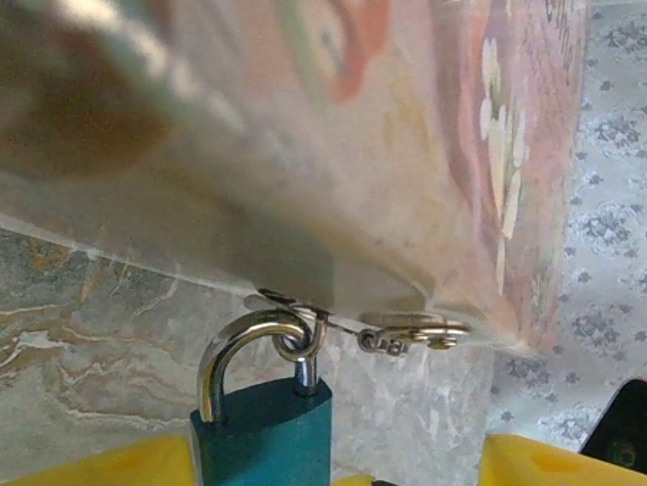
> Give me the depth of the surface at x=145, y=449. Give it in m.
0.082
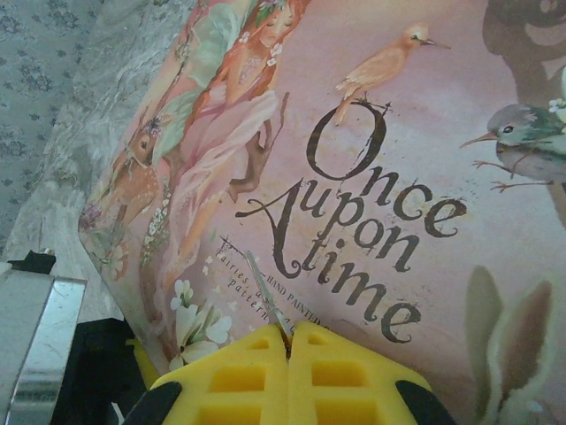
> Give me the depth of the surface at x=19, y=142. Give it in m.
0.560
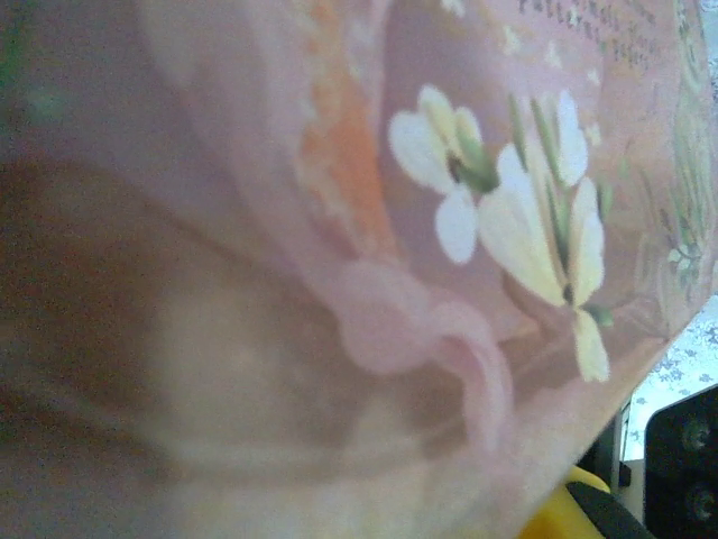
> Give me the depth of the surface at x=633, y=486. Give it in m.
0.157
